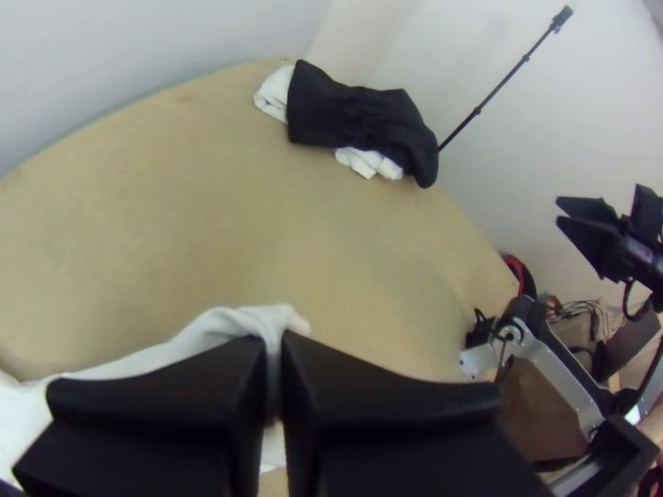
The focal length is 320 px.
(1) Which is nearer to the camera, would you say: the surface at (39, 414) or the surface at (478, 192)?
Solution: the surface at (39, 414)
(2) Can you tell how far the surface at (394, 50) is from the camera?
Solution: about 1.542 m
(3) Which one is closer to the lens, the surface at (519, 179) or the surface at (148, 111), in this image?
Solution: the surface at (148, 111)
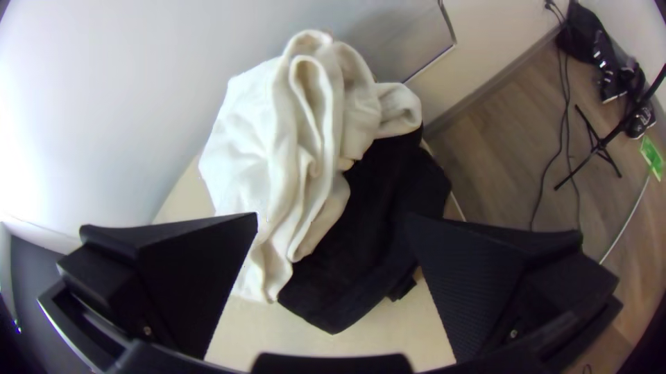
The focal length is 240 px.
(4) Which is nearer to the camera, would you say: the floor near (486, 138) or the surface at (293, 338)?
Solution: the surface at (293, 338)
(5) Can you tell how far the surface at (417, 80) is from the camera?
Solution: about 0.704 m
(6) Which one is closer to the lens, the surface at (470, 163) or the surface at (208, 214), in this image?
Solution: the surface at (208, 214)
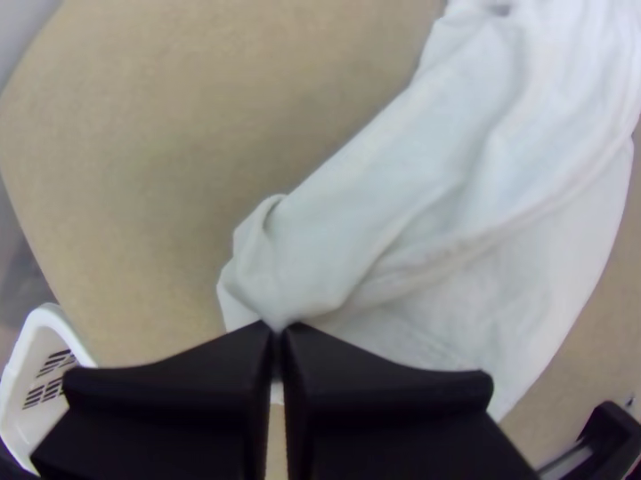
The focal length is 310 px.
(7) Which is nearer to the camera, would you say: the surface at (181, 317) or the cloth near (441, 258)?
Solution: the cloth near (441, 258)
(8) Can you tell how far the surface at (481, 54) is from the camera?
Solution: about 0.129 m
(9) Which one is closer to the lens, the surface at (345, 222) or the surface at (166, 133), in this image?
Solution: the surface at (345, 222)
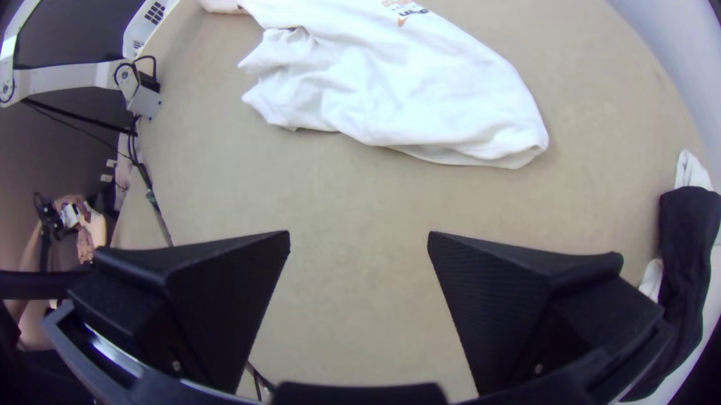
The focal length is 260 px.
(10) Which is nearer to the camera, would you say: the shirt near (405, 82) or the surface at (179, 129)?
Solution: the shirt near (405, 82)
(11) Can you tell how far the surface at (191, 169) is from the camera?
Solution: about 0.316 m
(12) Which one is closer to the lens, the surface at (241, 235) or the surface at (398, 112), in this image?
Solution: the surface at (398, 112)
